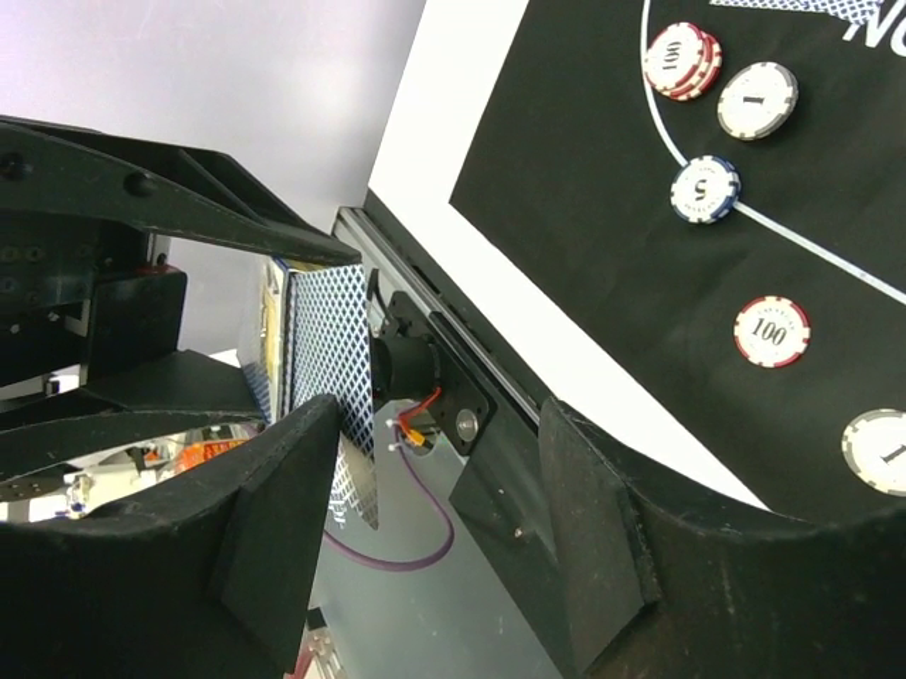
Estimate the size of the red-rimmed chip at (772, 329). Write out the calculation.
Real size ≈ 4.0 cm
Edge pixels: (772, 296), (772, 367)
Apparent size = 367 - 296 = 71 px
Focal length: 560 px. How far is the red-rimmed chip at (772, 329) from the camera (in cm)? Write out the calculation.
Distance = focal length * real size / apparent size = 560 * 4.0 / 71 = 31.5 cm
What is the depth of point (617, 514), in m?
0.082
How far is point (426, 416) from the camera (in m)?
0.579
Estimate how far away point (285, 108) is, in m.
0.639
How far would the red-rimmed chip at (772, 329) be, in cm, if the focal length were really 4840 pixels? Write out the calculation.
Distance = focal length * real size / apparent size = 4840 * 4.0 / 71 = 272.7 cm
